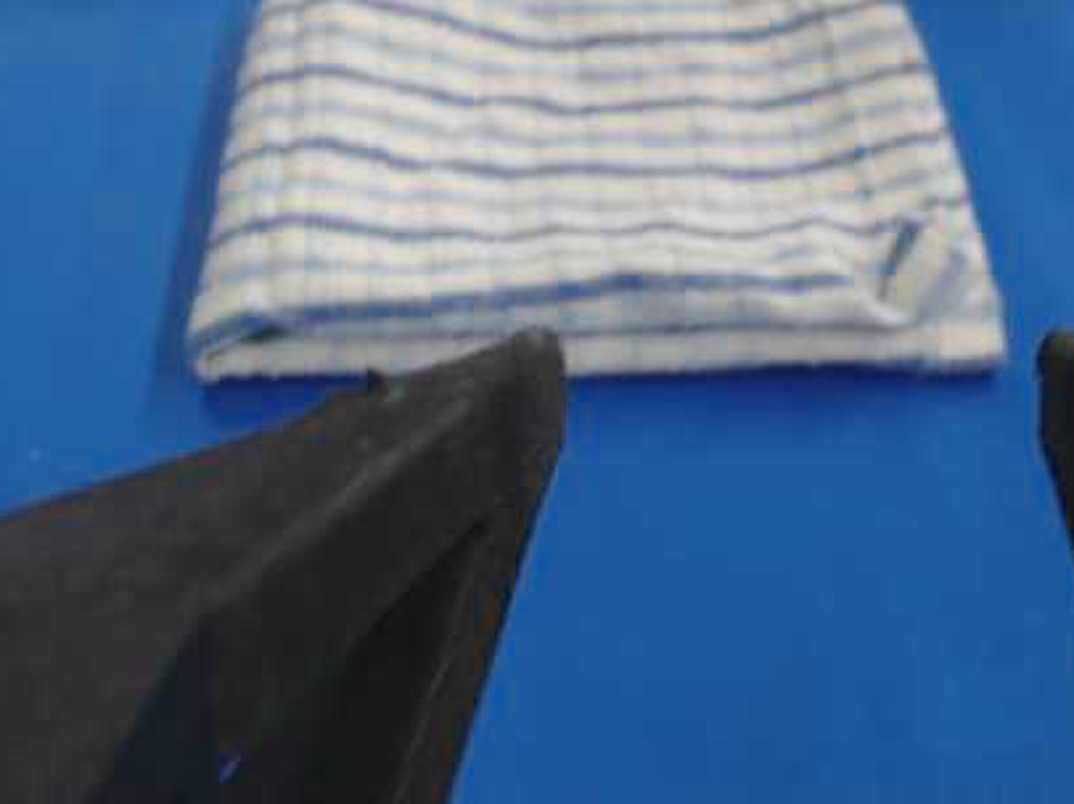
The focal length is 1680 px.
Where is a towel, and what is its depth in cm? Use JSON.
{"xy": [596, 165], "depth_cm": 43.0}
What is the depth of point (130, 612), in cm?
9.2
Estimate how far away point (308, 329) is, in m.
0.379
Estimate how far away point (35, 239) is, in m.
0.401
